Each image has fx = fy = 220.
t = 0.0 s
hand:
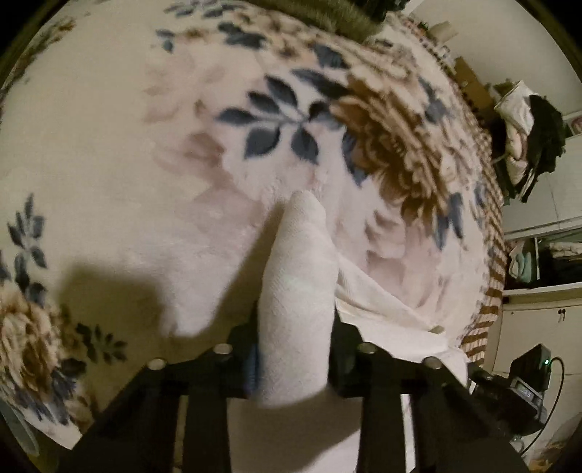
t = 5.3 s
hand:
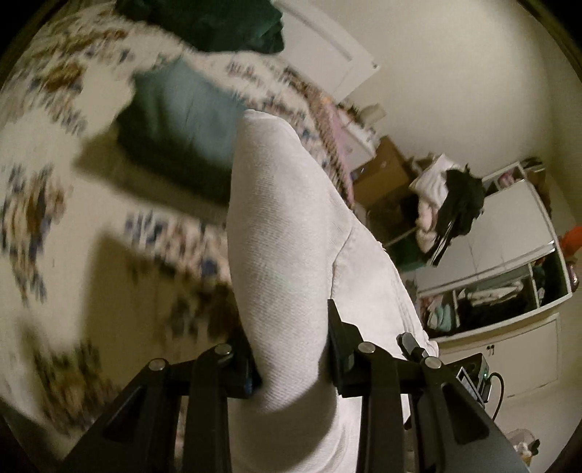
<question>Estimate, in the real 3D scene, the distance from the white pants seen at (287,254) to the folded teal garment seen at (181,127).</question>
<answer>11.6 inches.</answer>
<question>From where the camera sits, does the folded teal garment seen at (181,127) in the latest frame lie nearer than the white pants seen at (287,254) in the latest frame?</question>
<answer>No.</answer>
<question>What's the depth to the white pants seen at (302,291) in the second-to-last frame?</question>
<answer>3.7 inches.</answer>
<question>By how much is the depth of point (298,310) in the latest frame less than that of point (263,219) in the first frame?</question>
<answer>1.4 inches.</answer>
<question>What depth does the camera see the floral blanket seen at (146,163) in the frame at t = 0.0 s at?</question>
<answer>3.8 inches.</answer>
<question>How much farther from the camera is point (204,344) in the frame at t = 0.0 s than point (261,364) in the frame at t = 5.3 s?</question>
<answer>1.6 inches.</answer>
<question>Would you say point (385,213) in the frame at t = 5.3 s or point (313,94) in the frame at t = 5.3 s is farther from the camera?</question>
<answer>Point (385,213) in the frame at t = 5.3 s.</answer>
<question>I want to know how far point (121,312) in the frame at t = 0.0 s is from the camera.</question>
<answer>3.9 inches.</answer>
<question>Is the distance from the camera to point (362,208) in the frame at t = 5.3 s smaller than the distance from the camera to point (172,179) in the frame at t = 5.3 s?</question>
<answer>No.</answer>
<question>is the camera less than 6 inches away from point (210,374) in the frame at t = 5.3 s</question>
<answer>Yes.</answer>
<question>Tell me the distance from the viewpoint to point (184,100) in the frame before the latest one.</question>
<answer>4.0 inches.</answer>
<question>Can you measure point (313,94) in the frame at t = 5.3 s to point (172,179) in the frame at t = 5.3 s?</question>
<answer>42.7 inches.</answer>
